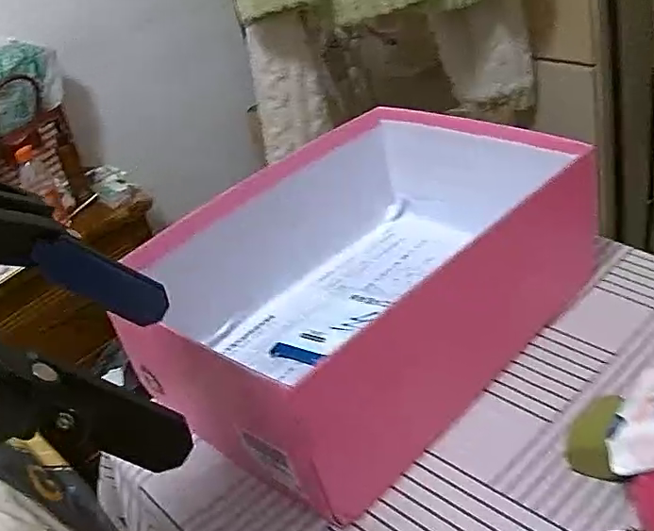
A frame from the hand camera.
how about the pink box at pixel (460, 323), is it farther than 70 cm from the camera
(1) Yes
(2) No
2
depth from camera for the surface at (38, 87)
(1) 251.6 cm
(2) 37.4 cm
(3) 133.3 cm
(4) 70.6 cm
3
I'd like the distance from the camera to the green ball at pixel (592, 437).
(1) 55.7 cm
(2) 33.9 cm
2
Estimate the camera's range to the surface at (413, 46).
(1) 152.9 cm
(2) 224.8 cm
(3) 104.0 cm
1
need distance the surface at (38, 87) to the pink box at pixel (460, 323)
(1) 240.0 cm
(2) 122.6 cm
2
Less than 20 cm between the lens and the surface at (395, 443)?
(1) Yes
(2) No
2
